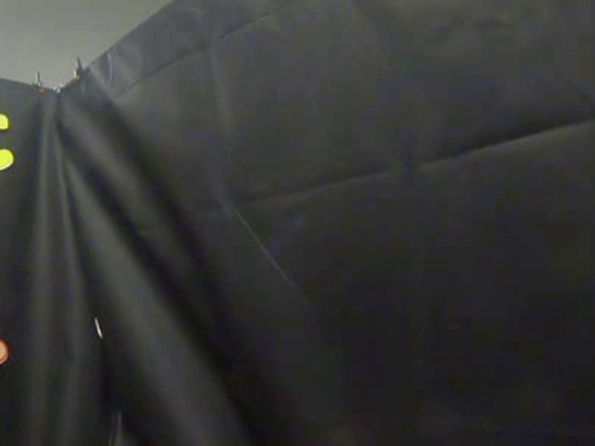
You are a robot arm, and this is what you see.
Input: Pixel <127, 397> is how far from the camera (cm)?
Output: Along the camera's viewing axis, pixel <127, 397> is 93.2cm out.
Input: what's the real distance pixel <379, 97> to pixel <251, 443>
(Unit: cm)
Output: Measured in 3D, the distance from pixel <379, 97> to pixel <251, 443> is 67.7cm.
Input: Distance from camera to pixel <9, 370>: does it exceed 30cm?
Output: Yes
